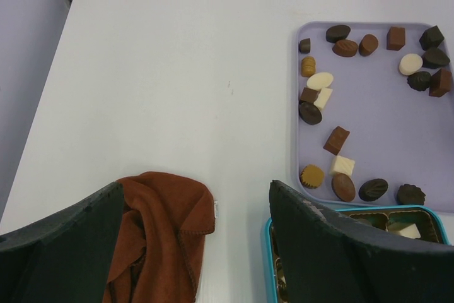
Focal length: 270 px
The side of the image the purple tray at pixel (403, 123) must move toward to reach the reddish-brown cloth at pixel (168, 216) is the left.
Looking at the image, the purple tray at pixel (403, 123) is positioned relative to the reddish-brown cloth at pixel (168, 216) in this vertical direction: up.
